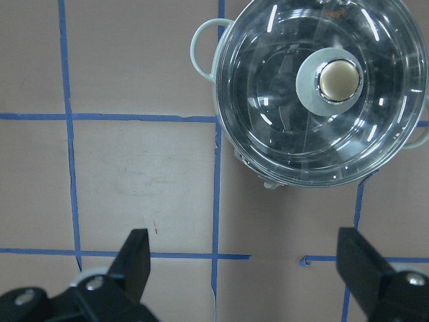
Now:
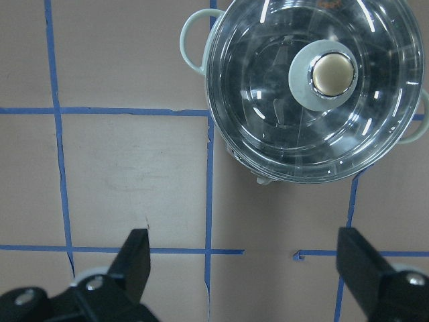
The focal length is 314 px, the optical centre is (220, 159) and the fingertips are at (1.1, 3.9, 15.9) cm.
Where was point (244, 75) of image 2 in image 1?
[251, 82]
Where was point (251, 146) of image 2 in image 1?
[258, 151]
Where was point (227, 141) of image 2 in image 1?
[236, 145]
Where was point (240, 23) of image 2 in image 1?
[249, 32]
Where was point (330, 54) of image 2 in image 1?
[336, 61]
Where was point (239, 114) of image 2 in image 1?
[246, 120]
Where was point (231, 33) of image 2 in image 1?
[240, 41]
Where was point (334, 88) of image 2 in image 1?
[340, 93]
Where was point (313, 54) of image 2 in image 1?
[319, 60]
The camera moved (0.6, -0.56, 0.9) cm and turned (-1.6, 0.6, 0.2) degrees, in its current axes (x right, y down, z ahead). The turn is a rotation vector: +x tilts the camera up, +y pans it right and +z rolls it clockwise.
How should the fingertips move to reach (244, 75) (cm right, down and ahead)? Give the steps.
Match in image 1: (251, 82)
Lens distortion: small
Without the rotation = (251, 82) rotated by (1.6, -0.6, -0.2) degrees = (248, 73)
Parallax in x = 248 - 244 = 4 px, too small to triangulate
Depth by eye: about 37.5 cm
Right of the camera = (x - centre x) * depth / focal length = (244 - 220) * 37.5 / 314 = 2.9 cm
Down from the camera = (y - centre y) * depth / focal length = (75 - 159) * 37.5 / 314 = -10.0 cm
Offset = (right, down, depth) - fingertips = (2.9, -10.0, 37.5) - (1.1, 3.9, 15.9) = (1.8, -13.9, 21.6) cm
Between the fingers? no
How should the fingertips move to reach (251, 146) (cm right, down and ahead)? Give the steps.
Match in image 1: (258, 151)
Lens distortion: small
Without the rotation = (258, 151) rotated by (1.6, -0.6, -0.2) degrees = (255, 142)
Parallax in x = 255 - 251 = 4 px, too small to triangulate
Depth by eye: about 36.8 cm
Right of the camera = (x - centre x) * depth / focal length = (251 - 220) * 36.8 / 314 = 3.6 cm
Down from the camera = (y - centre y) * depth / focal length = (146 - 159) * 36.8 / 314 = -1.5 cm
Offset = (right, down, depth) - fingertips = (3.6, -1.5, 36.8) - (1.1, 3.9, 15.9) = (2.5, -5.4, 20.9) cm
Between the fingers? no
